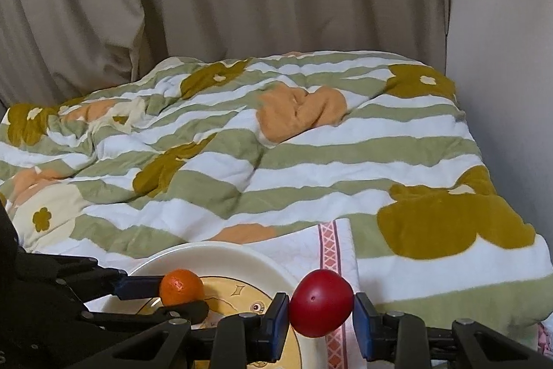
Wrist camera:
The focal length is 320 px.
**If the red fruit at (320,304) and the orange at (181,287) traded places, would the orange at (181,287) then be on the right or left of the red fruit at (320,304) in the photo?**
Right

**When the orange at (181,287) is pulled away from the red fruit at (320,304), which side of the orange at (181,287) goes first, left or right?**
Left

